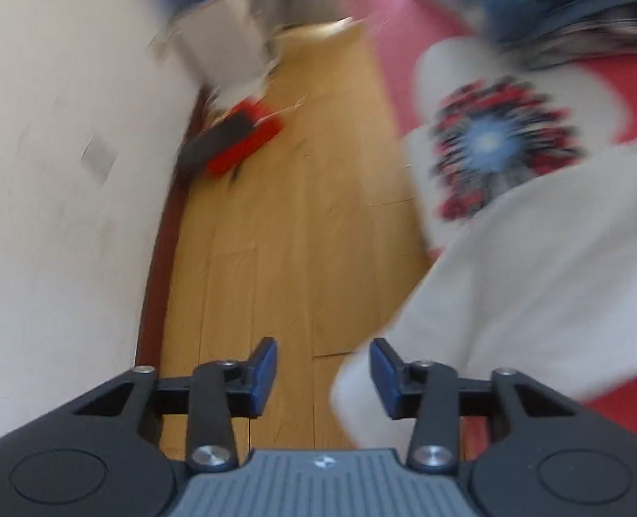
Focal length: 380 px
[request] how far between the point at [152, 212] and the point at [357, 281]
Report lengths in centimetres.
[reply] 54.5
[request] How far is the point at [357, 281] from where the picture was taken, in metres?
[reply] 0.752
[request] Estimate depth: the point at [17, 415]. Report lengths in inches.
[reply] 15.9
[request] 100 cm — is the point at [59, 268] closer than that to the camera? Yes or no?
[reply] yes
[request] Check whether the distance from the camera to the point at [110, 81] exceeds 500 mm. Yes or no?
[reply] yes
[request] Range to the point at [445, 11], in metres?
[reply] 0.291
